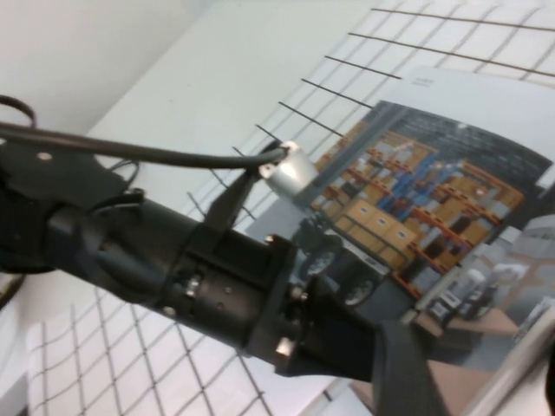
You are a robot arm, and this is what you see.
I want to know how far the book at x=451, y=185 is from the gridded desk at x=366, y=71. Measure in inches. Round it. Answer in a sentence. Answer: I'd say 10 inches.
What's the range from the camera to the surface at x=305, y=149 in inches? Round it. Tell me briefly. Answer: Around 22 inches.
Can you tell how much farther the camera is from the surface at x=212, y=34 than from the book at x=451, y=185 in inches? Round it. Tell me briefly. Answer: Just about 24 inches.
